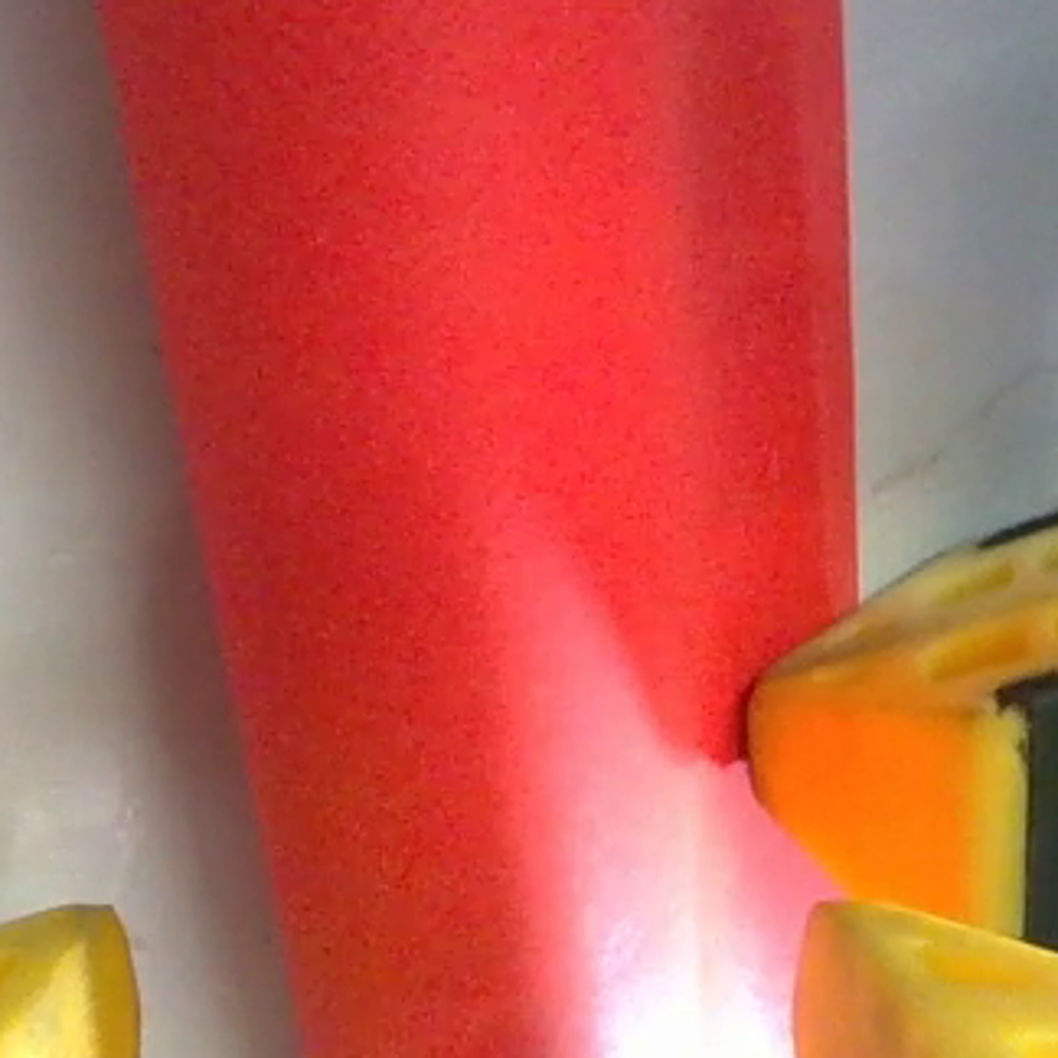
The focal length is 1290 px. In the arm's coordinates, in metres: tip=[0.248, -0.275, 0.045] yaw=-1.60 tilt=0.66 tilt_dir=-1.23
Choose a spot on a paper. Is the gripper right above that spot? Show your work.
Paper: pixel (475, 331)
Spot straight below the gripper: (294, 835)
Offset right in the picture: about 0.015 m
Offset up in the picture: about 0.044 m
Picture right, in the arm's axes = (cos(yaw), sin(yaw)) = (cos(-1.60), sin(-1.60)) = (-0.029, -1.000)
Picture up, in the arm's axes = (-sin(yaw), cos(yaw)) = (1.000, -0.029)
Move = offset right * picture right + offset up * picture up = 0.015 * (-0.029, -1.000) + 0.044 * (1.000, -0.029) = (0.044, -0.016) m
New position = tip + move = (0.248, -0.275) + (0.044, -0.016) = (0.292, -0.291) m
Distance to move = sqrt(0.044^2 + (-0.016)^2) = 0.047 m
Lined up (within 0.02 m)? 0.047 >= 0.02, so no
